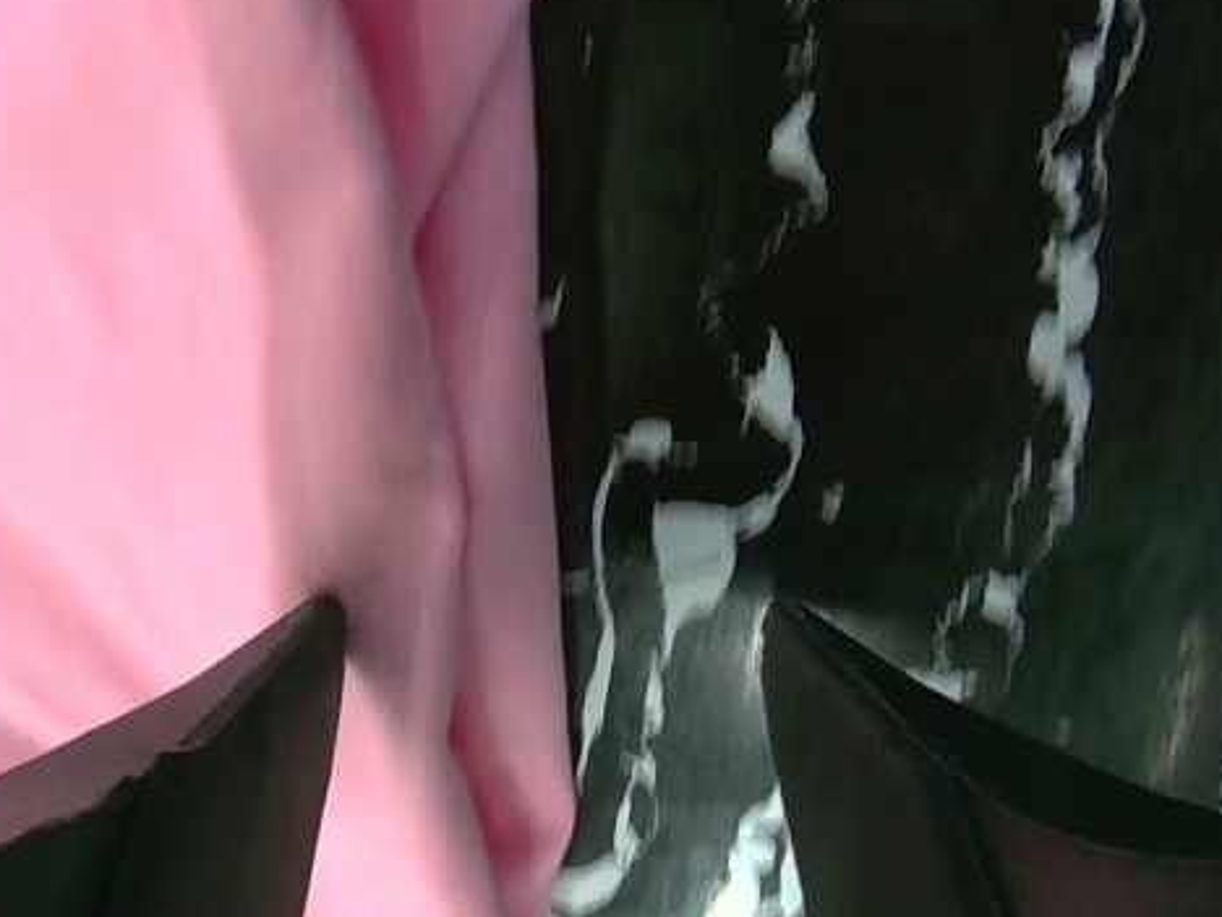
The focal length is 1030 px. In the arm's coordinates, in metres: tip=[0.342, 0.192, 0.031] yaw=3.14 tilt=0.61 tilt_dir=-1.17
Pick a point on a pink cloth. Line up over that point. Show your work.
Pink cloth: at (124, 168)
Spot straight below the gripper: (558, 614)
Error right in the picture ≈ -0.058 m
Error up in the picture ≈ 0.065 m
Picture right, in the arm's axes = (cos(yaw), sin(yaw)) = (cos(3.14), sin(3.14)) = (-1.000, 0.002)
Picture up, in the arm's axes = (-sin(yaw), cos(yaw)) = (-0.002, -1.000)
Move = error right · picture right + error up · picture up = -0.058 · (-1.000, 0.002) + 0.065 · (-0.002, -1.000) = (0.058, -0.065) m
New position = tip + move = (0.342, 0.192) + (0.058, -0.065) = (0.400, 0.127) m
Distance to move = √(0.058² + (-0.065)²) = 0.087 m
Already lined up (within 0.02 m)? 0.087 ≥ 0.02, so no
